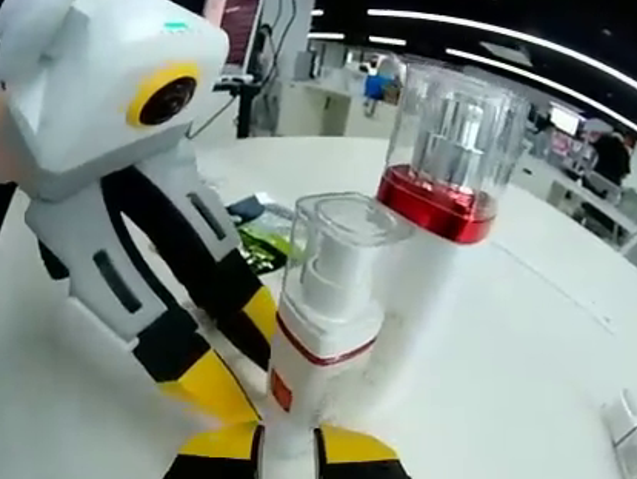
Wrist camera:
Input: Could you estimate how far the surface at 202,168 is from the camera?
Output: About 0.462 m.
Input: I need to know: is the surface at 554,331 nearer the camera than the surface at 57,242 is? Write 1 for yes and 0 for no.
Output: 0
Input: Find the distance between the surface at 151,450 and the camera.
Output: 0.118 m.
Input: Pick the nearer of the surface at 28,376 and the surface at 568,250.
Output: I'd say the surface at 28,376.
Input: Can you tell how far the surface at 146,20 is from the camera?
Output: About 0.069 m.
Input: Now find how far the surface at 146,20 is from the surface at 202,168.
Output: Looks like 0.415 m.
